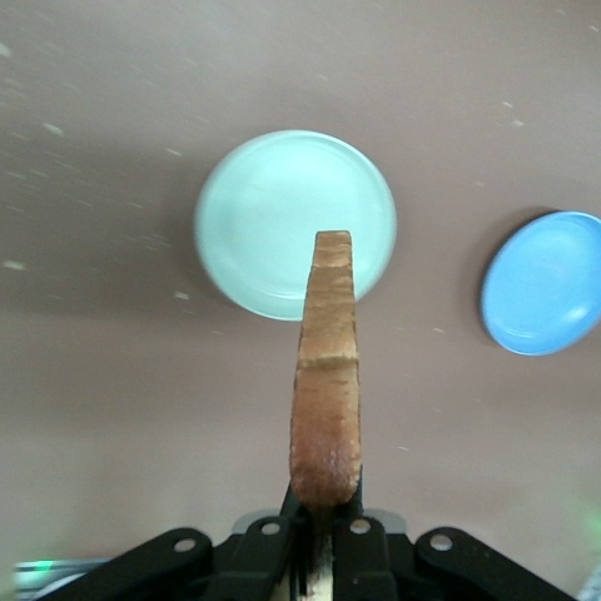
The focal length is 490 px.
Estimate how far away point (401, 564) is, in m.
0.110
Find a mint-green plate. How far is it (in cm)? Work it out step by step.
Pixel: (287, 187)
Edge pixels: (200, 256), (389, 188)
Span in the image = √((389 − 200)² + (256 − 188)²) = 201 px
Physical span ≈ 20.3 cm
Depth = focal length × physical span ÷ span in the image = 490 × 20.3 ÷ 201 = 49.5 cm
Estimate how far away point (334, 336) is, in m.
0.151
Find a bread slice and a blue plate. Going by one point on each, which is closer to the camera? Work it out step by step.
Bread slice: at (326, 443), depth ≈ 13.0 cm
Blue plate: at (551, 281), depth ≈ 63.4 cm
Comparison: 13.0 < 63.4
Answer: bread slice
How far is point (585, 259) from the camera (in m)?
0.633
